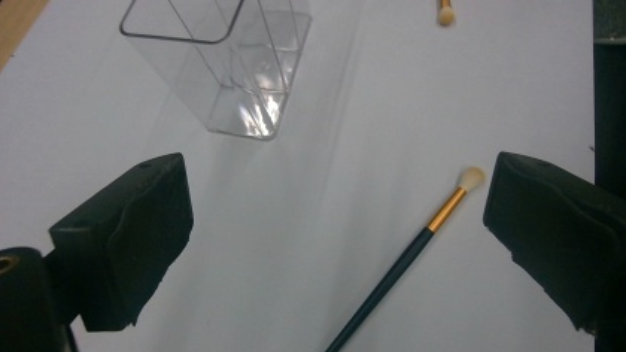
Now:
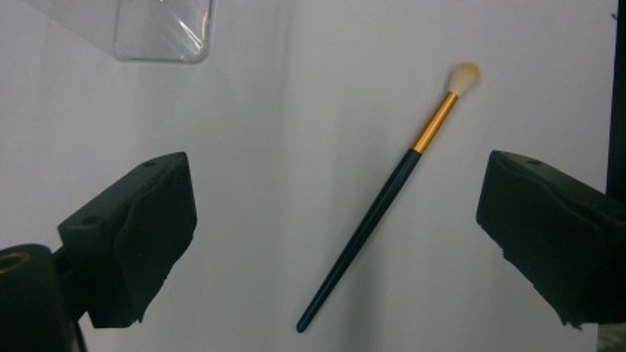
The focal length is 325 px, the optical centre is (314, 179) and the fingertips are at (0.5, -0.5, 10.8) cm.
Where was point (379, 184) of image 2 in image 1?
[397, 252]
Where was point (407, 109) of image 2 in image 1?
[425, 196]
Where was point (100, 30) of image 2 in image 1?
[202, 109]
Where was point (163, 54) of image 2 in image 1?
[242, 131]
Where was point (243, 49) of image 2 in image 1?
[303, 135]
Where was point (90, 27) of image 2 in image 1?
[199, 106]
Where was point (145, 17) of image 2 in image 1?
[235, 103]
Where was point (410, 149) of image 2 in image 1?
[425, 228]
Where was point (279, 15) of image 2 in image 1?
[333, 115]
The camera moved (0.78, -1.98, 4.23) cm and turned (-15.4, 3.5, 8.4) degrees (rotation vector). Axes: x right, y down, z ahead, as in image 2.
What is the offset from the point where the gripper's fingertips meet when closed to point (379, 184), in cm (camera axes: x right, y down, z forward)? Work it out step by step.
In image 1: (397, 252)
Lens distortion: small
Without the rotation = (397, 252) rotated by (15.4, -3.5, -8.4) degrees = (378, 152)
Disparity in y = 152 - 184 = -32 px
Pixels from centre = 152 - 179 = -27 px
Depth = (focal length * move down - pixels from centre * move ahead) / disparity = (325 * (-1.98) - (-27) * 4.23) / (-32) = (-643.5 - (-114.21)) / (-32) = -529.29 / (-32) = 16.5 cm
Right of the camera = (x - centre x) * depth / focal length = (379 - 314) * 16.5 / 325 = 3.3 cm
Down from the camera = (y - centre y) * depth / focal length = (184 - 179) * 16.5 / 325 = 0.3 cm
From the fingertips = (right, down, depth) - fingertips = (3.3, 0.3, 16.5) - (0.5, -0.5, 10.8) = (2.8, 0.8, 5.7) cm
Is that point where the fingertips would close? no
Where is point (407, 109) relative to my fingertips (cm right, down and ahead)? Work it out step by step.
In image 1: (425, 196)
Lens distortion: small
Without the rotation = (425, 196) rotated by (15.4, -3.5, -8.4) degrees = (401, 93)
Disparity in y = 93 - 109 = -16 px
Pixels from centre = 93 - 179 = -86 px
Depth = (focal length * move down - pixels from centre * move ahead) / disparity = (325 * (-1.98) - (-86) * 4.23) / (-16) = (-643.5 - (-363.78)) / (-16) = -279.72 / (-16) = 17.5 cm
Right of the camera = (x - centre x) * depth / focal length = (407 - 314) * 17.5 / 325 = 5.0 cm
Down from the camera = (y - centre y) * depth / focal length = (109 - 179) * 17.5 / 325 = -3.8 cm
From the fingertips = (right, down, depth) - fingertips = (5.0, -3.8, 17.5) - (0.5, -0.5, 10.8) = (4.5, -3.3, 6.7) cm
Is that point where the fingertips would close? no
